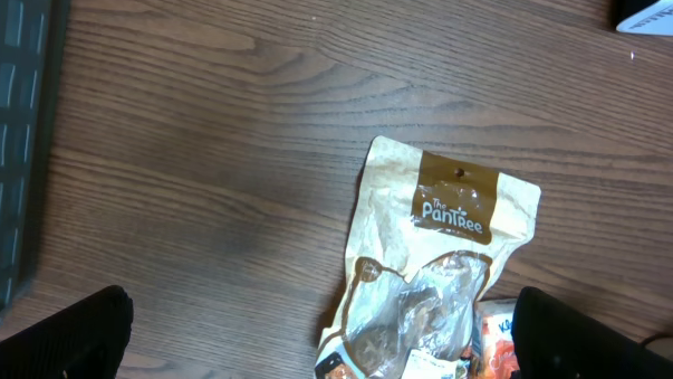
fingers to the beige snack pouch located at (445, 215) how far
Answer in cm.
It measures 22.1cm.
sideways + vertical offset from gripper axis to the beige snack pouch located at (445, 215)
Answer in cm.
Go 10.4cm right and 8.1cm down.
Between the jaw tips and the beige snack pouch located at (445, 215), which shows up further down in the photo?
The jaw tips are further down in the photo.
